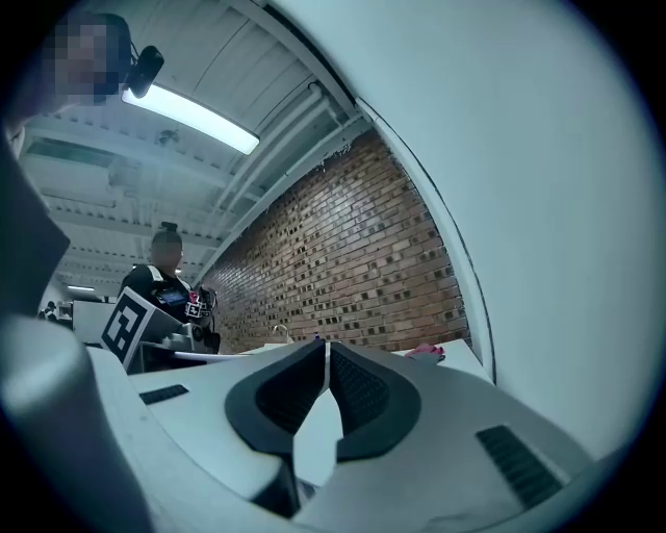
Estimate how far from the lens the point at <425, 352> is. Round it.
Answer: 0.60m
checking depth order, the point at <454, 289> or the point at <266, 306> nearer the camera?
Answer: the point at <454, 289>
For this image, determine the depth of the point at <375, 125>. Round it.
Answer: 1.02m
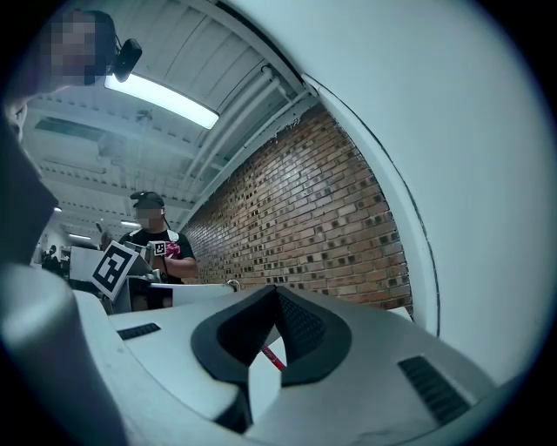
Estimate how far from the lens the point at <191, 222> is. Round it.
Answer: 2.76m
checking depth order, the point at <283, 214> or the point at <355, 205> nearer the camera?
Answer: the point at <355, 205>
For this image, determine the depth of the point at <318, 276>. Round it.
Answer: 0.81m
